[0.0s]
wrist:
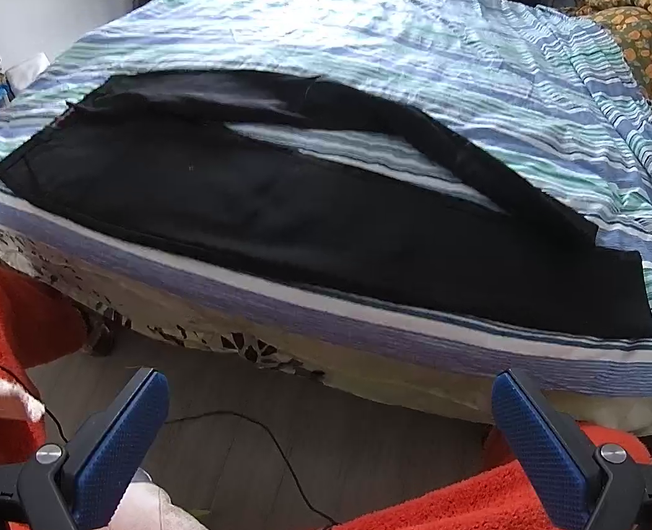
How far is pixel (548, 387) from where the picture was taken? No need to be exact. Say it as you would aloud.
Thirty-three centimetres
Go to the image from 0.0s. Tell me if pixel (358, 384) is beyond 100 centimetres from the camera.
No
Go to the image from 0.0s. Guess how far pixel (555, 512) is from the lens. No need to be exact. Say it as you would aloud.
Seven centimetres
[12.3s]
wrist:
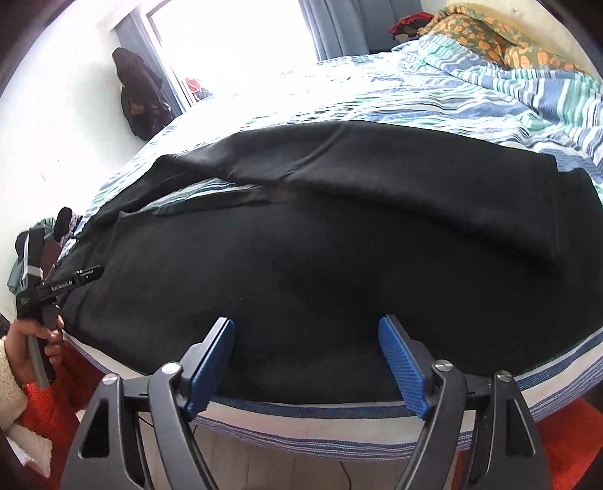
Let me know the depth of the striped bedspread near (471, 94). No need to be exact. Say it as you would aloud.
Twenty-seven centimetres
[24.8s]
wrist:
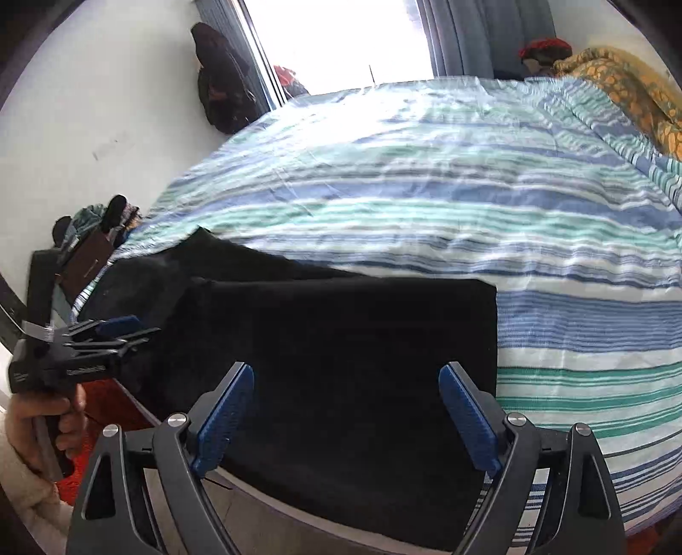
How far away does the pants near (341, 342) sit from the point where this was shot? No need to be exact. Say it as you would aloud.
Seventeen centimetres
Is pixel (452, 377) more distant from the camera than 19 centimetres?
No
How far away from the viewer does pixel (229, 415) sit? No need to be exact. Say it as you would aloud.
Eight centimetres
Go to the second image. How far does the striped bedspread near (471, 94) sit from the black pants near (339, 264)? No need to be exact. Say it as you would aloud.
Forty-six centimetres
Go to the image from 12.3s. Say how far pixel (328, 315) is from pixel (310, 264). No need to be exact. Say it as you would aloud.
Three centimetres
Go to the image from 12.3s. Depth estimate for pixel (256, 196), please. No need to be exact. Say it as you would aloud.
Eighteen centimetres
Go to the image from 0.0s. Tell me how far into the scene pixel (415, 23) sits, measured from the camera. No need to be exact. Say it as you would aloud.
Ninety-two centimetres
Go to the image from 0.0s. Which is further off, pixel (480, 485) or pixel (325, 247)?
Pixel (325, 247)
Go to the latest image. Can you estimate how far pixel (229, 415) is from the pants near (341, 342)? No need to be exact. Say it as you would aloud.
Ten centimetres
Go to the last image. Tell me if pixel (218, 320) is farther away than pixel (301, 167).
No
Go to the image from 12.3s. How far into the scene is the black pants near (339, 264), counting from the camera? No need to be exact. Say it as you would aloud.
Thirteen centimetres
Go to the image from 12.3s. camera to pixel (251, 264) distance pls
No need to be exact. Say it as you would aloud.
Fifteen centimetres
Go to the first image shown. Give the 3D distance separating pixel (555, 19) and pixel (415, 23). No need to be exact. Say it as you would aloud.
Sixty-one centimetres
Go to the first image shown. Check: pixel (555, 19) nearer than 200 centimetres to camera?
Yes
